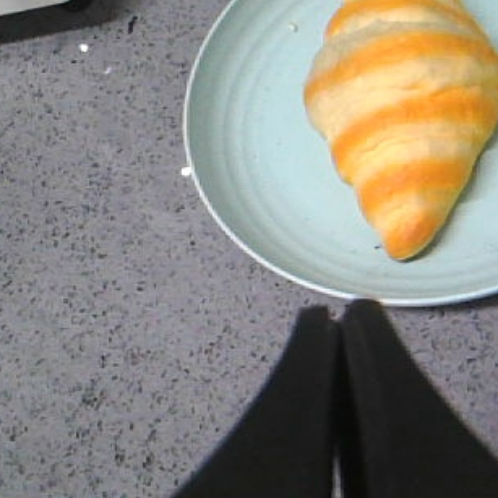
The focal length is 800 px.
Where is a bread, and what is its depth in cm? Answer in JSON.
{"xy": [407, 83], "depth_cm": 30.1}
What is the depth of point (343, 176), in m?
0.315
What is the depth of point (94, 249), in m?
0.345
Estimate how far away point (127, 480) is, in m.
0.286
